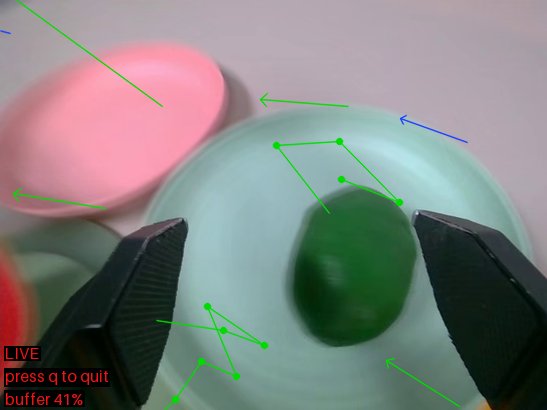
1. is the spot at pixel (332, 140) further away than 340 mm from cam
No
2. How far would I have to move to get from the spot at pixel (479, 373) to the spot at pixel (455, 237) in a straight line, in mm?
30 mm
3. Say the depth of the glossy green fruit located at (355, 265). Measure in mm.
132 mm
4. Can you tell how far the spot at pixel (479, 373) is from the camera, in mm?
72 mm
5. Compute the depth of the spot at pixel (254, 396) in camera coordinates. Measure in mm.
150 mm
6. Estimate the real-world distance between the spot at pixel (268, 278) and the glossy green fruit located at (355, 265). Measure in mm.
64 mm
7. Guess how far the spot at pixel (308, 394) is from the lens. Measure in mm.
147 mm
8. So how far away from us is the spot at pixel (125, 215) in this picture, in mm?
224 mm
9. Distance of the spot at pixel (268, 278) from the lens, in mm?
184 mm
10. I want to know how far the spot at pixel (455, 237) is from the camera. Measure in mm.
81 mm
